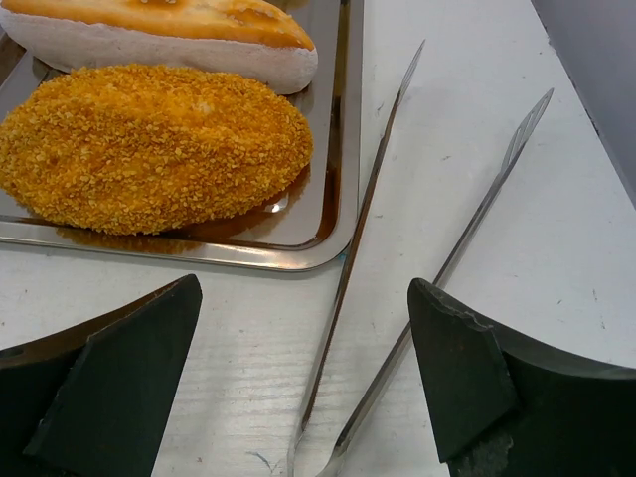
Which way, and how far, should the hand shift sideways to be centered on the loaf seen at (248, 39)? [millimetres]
38 mm left
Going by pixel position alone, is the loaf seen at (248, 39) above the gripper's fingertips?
yes
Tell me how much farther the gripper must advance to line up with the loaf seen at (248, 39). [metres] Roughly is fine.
0.17 m
